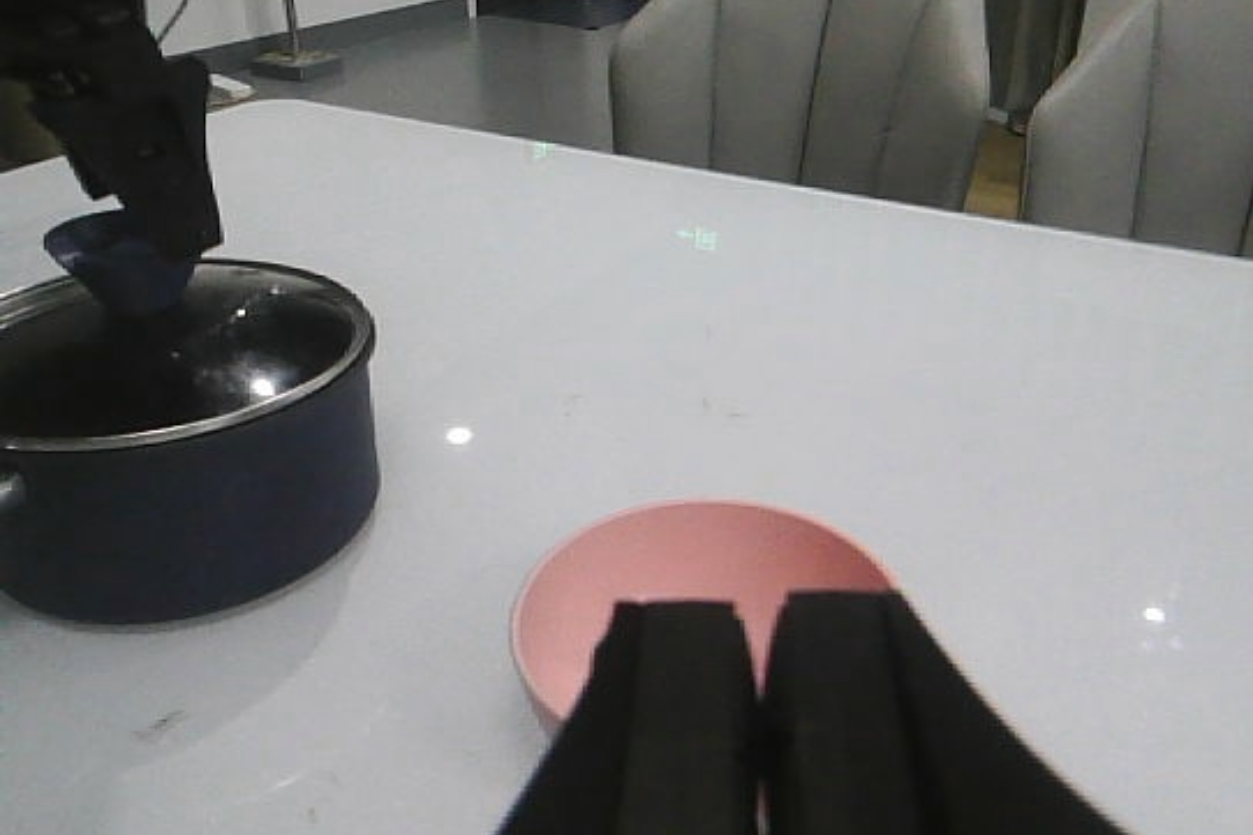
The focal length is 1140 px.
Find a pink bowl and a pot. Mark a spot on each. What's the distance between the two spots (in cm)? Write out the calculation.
Pink bowl: at (743, 553), depth ≈ 44.0 cm
Pot: at (188, 445), depth ≈ 41.4 cm
Difference across the image ≈ 20.5 cm
Depth difference = 44.0 − 41.4 = 2.6 cm
Total distance = √(difference across the image² + depth difference²) = √(20.5² + 2.6²) = 20.7 cm
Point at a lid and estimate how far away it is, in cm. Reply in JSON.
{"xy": [260, 334], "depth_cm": 47.7}
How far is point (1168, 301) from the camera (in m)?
0.782
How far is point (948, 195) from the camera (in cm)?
130.4
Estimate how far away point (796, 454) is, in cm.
58.7
